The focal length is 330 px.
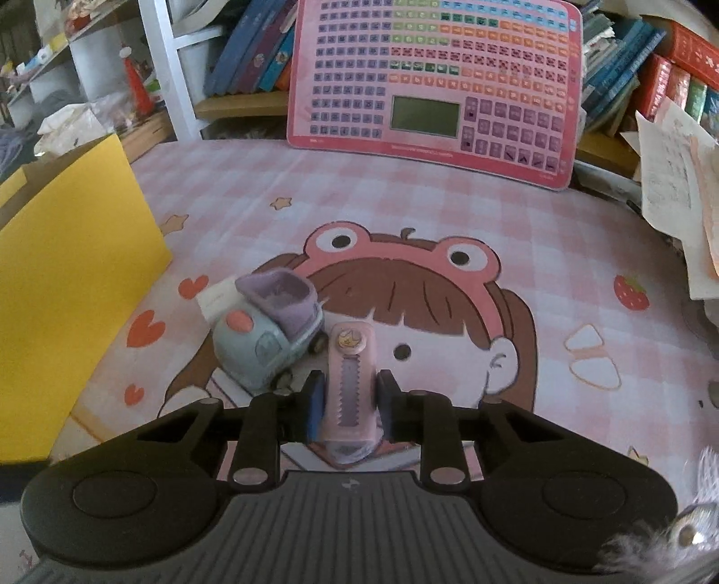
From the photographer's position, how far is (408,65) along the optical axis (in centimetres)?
27.8

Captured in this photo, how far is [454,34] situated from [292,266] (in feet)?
0.926

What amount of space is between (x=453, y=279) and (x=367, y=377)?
115 millimetres

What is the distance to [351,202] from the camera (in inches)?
10.94

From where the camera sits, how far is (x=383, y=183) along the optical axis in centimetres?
29.5

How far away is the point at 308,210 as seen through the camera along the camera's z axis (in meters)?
0.276

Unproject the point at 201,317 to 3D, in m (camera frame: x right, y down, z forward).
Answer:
(-0.097, 0.013, 0.209)

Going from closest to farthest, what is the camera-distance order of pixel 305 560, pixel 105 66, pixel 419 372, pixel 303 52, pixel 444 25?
pixel 305 560, pixel 419 372, pixel 444 25, pixel 303 52, pixel 105 66

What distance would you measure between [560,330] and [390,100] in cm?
27.1

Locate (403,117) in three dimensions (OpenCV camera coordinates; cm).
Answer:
(5.7, -18.5, 30.5)

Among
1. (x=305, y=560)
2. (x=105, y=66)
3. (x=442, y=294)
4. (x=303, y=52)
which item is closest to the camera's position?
(x=305, y=560)

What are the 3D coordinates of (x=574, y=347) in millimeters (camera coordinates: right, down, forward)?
(140, 30, 170)

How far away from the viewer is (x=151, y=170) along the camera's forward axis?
1.283 ft

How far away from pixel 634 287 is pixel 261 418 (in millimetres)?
277

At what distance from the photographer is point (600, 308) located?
7.32 inches

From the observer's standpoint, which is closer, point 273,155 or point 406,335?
point 406,335

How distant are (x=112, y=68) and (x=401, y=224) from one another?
874 mm

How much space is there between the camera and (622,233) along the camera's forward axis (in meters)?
0.235

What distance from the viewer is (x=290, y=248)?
0.806ft

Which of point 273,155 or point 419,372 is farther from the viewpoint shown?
point 273,155

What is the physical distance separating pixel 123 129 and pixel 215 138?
0.181 meters

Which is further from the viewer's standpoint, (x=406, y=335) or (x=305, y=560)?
(x=406, y=335)

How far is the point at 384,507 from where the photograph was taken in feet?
0.161
